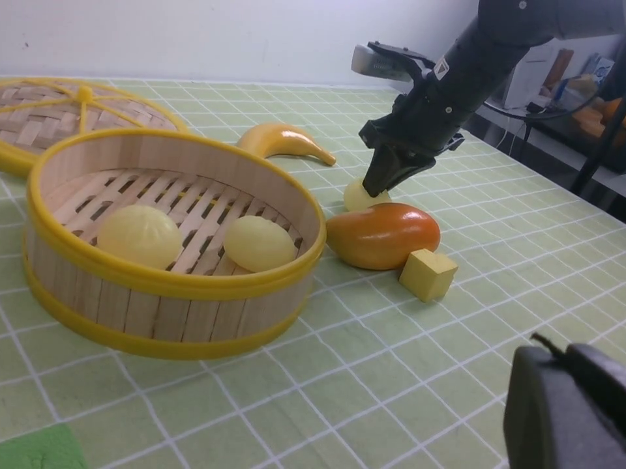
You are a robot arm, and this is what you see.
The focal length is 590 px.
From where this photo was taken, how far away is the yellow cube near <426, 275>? 53.5 centimetres, roughly.
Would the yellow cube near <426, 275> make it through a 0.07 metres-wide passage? yes
